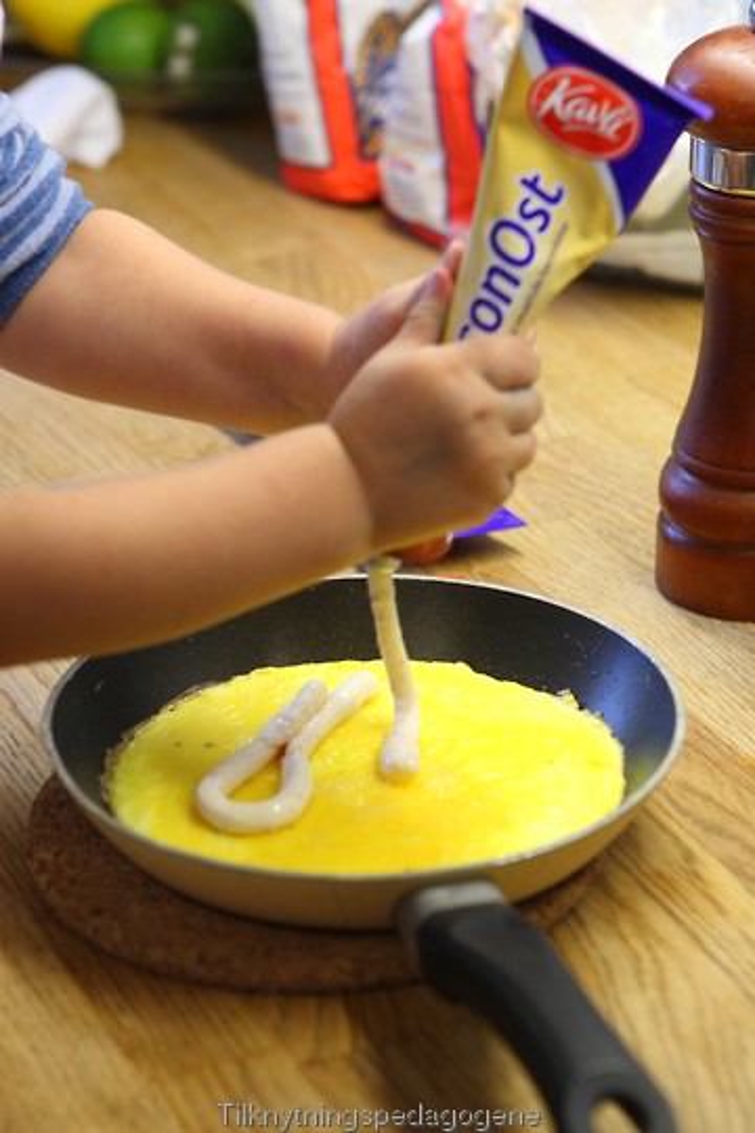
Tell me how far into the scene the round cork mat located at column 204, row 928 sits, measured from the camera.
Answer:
That's 894 mm.
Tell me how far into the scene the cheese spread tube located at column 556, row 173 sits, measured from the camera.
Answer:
That's 845 mm.
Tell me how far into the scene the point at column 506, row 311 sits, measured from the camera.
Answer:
That's 866 mm.
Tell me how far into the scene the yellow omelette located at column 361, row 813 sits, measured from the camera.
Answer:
That's 924 mm.
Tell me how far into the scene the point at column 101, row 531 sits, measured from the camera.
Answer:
That's 872 mm.
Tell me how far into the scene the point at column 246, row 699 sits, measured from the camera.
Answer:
That's 1007 mm.
